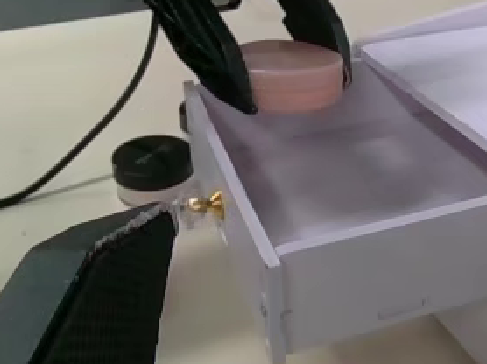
Would cropping away the left half of this picture keep the drawer at pixel (377, 193) in view? Answer: yes
Suppose two grippers wait at opposite side edges of the image. Which one, left or right, has the longer reach to the drawer at pixel (377, 193)? Answer: left
